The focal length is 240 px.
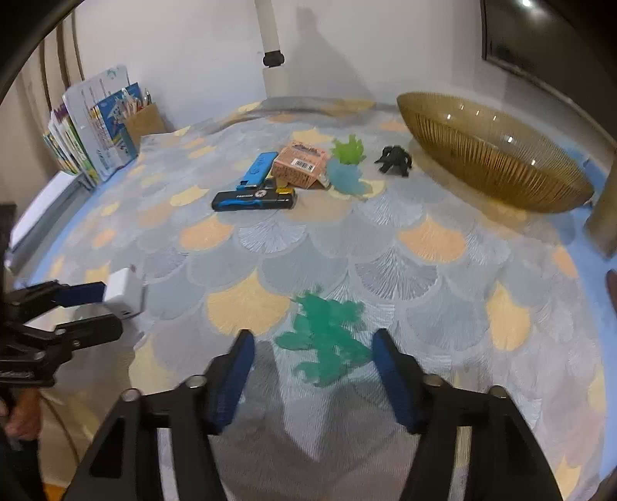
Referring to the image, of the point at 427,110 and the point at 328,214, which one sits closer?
the point at 328,214

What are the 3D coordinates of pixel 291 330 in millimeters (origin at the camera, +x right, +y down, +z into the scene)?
(-11, 33, 133)

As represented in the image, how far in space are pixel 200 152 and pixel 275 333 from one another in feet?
1.16

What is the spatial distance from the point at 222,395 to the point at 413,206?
194mm

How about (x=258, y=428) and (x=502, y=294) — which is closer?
(x=258, y=428)

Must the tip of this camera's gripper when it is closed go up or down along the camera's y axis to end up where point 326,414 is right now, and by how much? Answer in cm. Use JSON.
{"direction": "down", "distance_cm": 3.3}

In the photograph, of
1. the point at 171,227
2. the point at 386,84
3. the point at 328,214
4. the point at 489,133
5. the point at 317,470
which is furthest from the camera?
the point at 386,84

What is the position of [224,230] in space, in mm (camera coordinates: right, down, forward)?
(-76, -37, 195)

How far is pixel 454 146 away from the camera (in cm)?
14.9

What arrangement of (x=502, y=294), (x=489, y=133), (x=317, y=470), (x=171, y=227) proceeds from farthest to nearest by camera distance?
1. (x=489, y=133)
2. (x=171, y=227)
3. (x=502, y=294)
4. (x=317, y=470)

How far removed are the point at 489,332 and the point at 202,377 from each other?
0.501ft

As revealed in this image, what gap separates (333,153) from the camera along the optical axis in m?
0.26

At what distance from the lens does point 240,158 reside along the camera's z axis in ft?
0.93

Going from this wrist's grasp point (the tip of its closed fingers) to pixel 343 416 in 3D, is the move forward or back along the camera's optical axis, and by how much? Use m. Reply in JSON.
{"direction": "back", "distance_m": 0.029}

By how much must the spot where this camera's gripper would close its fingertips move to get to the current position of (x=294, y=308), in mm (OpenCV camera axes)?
(-11, -15, 12)

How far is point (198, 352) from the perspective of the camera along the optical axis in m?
0.13

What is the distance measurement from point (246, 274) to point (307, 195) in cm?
9.6

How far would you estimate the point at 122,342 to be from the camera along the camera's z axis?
0.438ft

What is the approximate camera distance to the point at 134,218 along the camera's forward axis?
0.786 ft

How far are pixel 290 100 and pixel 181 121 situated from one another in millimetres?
339

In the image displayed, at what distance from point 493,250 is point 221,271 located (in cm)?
21.3

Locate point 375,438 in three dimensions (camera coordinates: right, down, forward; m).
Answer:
(0.031, 0.079, 0.090)

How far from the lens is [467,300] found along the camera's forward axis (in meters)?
0.13

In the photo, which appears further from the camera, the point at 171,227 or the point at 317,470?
the point at 171,227

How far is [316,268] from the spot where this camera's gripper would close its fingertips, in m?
0.05

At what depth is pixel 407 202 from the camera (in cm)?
19.0

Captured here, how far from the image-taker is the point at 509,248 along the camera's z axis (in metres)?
0.15
